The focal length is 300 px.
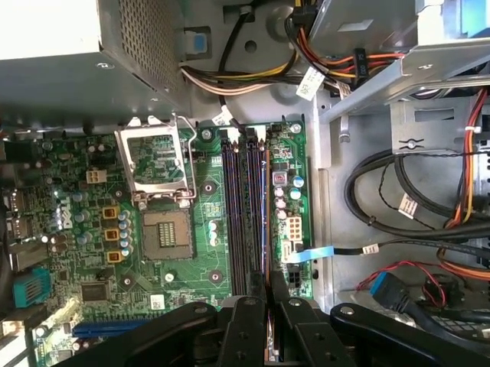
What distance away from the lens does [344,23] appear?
7.05 inches

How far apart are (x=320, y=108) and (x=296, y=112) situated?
20 mm

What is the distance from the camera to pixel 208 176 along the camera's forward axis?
249 mm

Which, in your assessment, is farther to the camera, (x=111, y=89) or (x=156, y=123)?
(x=156, y=123)

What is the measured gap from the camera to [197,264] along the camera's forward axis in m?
0.255

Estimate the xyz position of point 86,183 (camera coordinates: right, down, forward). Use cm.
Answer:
(-13.1, -0.2, 24.7)

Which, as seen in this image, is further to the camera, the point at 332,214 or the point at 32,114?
the point at 332,214

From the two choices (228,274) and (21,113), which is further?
(228,274)

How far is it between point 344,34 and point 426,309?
0.196 meters

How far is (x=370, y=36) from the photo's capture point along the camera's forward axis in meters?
0.202

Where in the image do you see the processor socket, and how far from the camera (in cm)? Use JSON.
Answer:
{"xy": [165, 230], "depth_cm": 25.2}

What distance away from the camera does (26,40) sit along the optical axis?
0.102 m

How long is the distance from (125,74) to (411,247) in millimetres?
256

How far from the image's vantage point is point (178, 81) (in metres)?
0.216

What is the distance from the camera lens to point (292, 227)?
0.241m

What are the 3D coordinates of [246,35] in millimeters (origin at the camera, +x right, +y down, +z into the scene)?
(1, -125, 249)

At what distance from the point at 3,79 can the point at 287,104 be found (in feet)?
0.621

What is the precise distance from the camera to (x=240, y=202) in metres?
0.245
